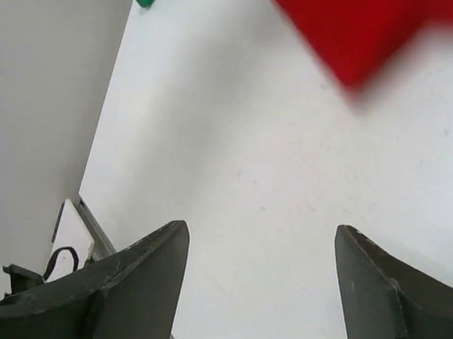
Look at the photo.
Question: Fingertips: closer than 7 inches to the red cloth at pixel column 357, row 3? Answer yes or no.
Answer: No.

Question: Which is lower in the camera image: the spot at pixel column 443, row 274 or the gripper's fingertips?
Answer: The spot at pixel column 443, row 274.

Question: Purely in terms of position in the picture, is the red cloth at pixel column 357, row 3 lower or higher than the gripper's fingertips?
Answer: Higher.

